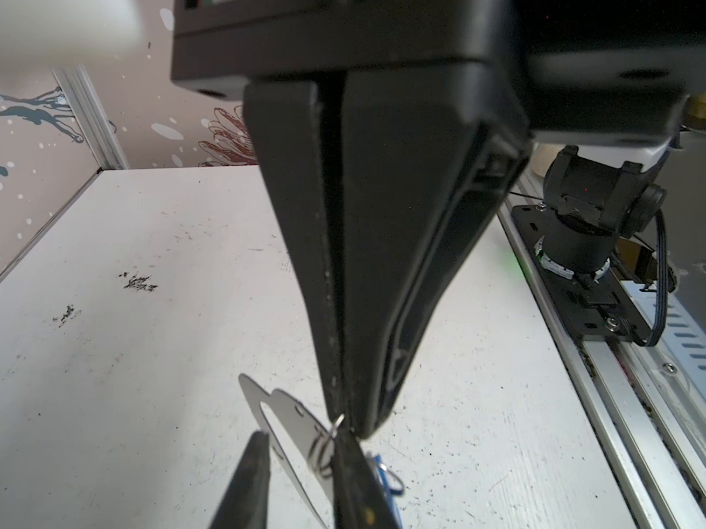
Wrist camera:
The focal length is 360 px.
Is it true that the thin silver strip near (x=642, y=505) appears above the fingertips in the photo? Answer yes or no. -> No.
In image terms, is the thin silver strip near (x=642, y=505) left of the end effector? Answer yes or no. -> No.
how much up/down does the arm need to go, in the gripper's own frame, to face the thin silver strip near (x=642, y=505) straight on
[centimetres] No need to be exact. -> Down 20 cm.
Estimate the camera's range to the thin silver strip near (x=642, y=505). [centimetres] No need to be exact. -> 26 cm.
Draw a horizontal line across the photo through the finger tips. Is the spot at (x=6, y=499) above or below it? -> Below.
